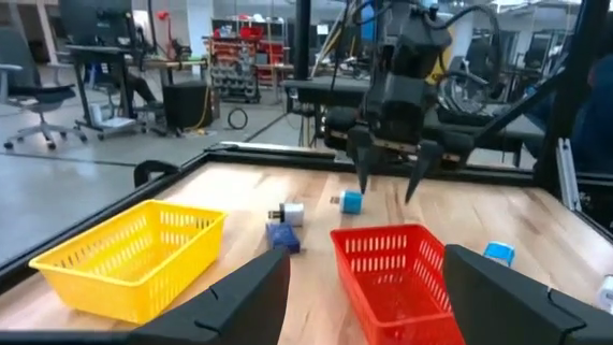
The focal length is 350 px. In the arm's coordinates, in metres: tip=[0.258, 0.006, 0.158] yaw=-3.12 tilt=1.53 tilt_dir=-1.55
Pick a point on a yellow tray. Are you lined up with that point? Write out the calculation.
Yellow tray: at (145, 238)
Spot straight below the gripper: below the picture
Gap right in the picture ≈ -0.238 m
Gap up in the picture ≈ 0.275 m
Picture right, in the arm's axes = (cos(yaw), sin(yaw)) = (cos(-3.12), sin(-3.12)) = (-1.000, -0.022)
Picture up, in the arm's axes = (-sin(yaw), cos(yaw)) = (0.022, -1.000)
Move = gap right · picture right + gap up · picture up = -0.238 · (-1.000, -0.022) + 0.275 · (0.022, -1.000) = (0.244, -0.270) m
New position = tip + move = (0.258, 0.006) + (0.244, -0.270) = (0.502, -0.264) m
Distance to move = √(0.244² + (-0.270)²) = 0.364 m
Lined up (within 0.02 m)? 0.364 ≥ 0.02, so no
